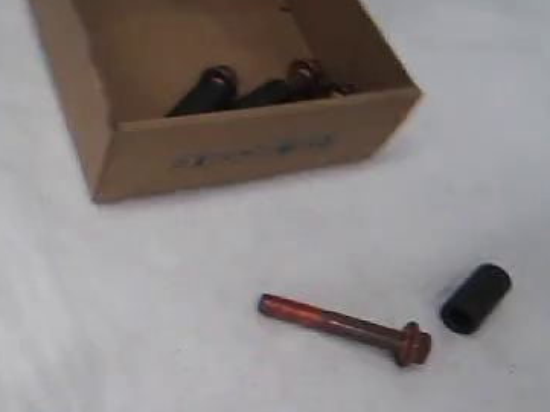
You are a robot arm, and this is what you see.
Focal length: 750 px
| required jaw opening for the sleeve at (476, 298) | 1.8 cm |
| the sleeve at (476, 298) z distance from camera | 33.2 cm |
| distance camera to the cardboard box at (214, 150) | 32.4 cm |
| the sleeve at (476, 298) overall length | 3.7 cm |
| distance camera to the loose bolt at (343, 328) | 31.5 cm |
